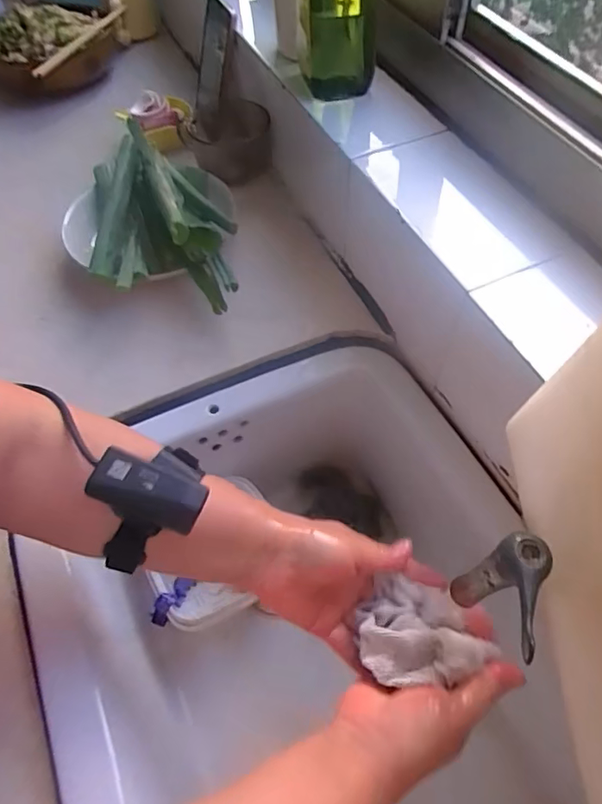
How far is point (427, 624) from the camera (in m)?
0.34
